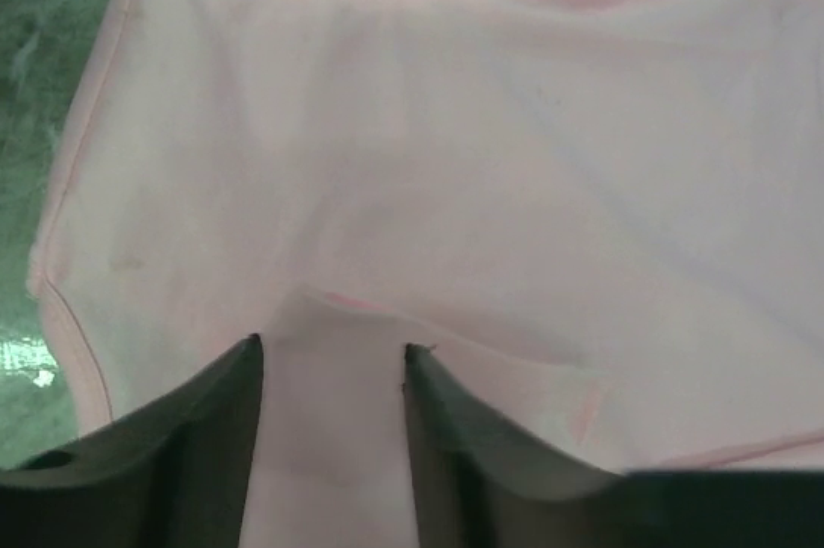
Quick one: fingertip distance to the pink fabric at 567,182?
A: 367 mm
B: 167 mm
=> B
